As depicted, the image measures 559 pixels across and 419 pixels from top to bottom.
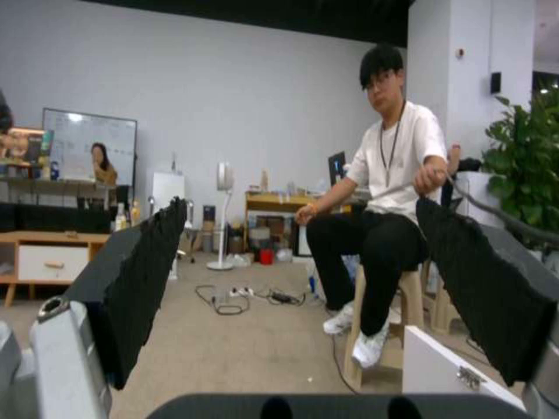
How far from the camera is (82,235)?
212.6 cm

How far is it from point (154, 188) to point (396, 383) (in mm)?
3449

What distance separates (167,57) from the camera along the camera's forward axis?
194.31 inches

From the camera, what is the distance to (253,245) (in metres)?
4.273

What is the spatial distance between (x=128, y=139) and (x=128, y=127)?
154 mm

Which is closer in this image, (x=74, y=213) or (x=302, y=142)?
(x=74, y=213)

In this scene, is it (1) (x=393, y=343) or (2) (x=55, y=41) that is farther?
(2) (x=55, y=41)

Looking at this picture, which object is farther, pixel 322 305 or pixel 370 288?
pixel 322 305

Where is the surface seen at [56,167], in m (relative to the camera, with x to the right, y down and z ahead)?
(-2.567, -0.353, 3.226)

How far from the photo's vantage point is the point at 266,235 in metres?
4.356

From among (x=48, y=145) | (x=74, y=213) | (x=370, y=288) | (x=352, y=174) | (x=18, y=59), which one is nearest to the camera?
(x=370, y=288)

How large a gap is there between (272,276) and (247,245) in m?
1.186

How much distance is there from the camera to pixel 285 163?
5.247 metres

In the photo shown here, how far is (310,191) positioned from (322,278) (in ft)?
11.000

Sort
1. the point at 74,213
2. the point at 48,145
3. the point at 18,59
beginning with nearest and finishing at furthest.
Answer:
the point at 74,213
the point at 48,145
the point at 18,59

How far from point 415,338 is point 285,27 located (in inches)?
212.12

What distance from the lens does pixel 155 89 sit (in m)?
4.909

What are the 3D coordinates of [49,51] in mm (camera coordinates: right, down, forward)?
(-3761, -1914, 4595)

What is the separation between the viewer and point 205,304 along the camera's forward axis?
2.258m

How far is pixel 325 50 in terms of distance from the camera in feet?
17.787

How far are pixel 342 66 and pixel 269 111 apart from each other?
1588mm

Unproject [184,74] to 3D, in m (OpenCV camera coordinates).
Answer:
(-1.693, -1.776, 4.988)

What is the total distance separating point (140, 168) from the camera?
16.111ft
